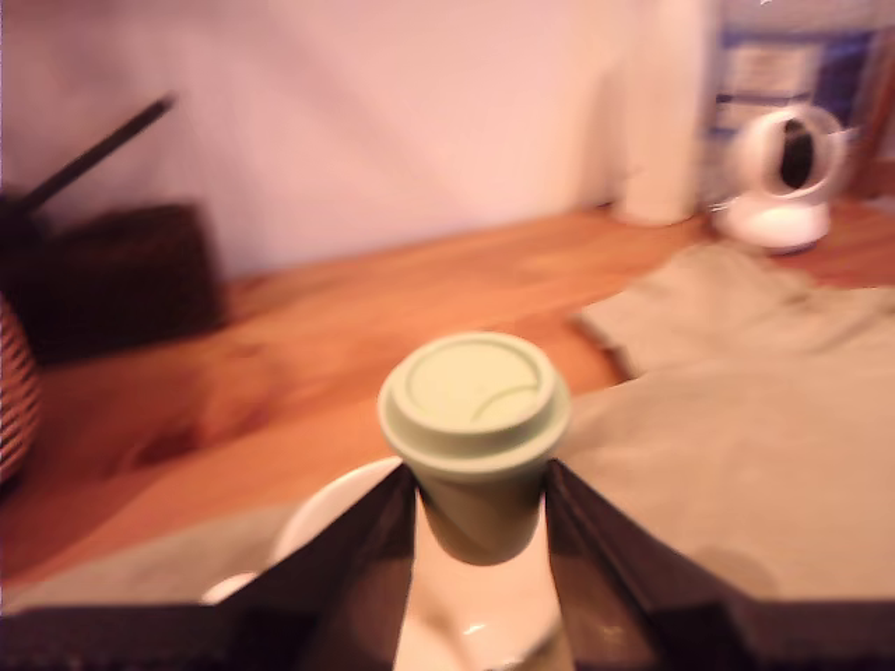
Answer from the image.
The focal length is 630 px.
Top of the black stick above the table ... 146 mm.
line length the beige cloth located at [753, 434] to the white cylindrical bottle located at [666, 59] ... 379 mm.
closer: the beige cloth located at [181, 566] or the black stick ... The beige cloth.
